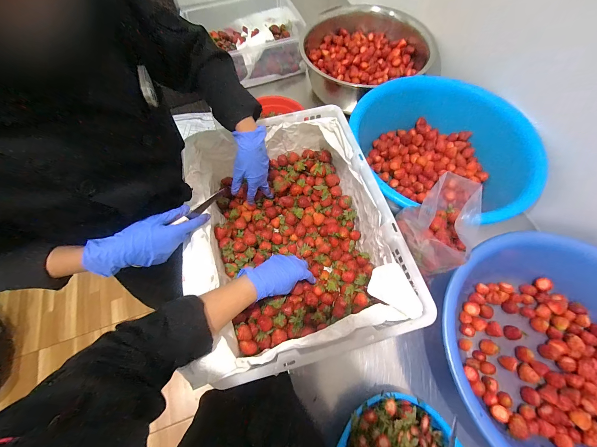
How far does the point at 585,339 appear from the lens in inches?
19.00

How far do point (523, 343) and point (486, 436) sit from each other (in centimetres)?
24.2

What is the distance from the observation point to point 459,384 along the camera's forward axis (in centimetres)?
38.7

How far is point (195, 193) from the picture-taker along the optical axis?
0.47 metres

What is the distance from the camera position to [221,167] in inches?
24.73

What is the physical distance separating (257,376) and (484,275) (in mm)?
502

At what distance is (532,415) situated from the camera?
44.8cm

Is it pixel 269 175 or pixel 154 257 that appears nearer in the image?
pixel 154 257

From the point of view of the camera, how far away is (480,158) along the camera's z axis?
0.63m

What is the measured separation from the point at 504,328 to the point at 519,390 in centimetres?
10.8

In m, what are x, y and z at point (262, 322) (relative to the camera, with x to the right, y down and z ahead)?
(-0.066, 0.181, 0.463)

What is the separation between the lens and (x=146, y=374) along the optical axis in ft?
0.98

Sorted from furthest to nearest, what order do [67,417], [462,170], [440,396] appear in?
[462,170] → [440,396] → [67,417]

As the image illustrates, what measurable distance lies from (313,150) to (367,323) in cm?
43.8

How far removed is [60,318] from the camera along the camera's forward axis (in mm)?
1239

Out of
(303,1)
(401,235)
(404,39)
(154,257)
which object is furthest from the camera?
(303,1)

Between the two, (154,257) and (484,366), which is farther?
(484,366)

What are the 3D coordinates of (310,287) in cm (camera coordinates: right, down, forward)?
(2.4, 13.3, 52.0)

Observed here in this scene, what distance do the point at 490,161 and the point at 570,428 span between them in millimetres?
532

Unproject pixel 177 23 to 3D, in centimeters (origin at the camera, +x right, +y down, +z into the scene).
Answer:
(-19.4, -32.0, 40.4)

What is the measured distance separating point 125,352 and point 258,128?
371mm

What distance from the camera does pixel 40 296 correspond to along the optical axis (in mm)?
1212
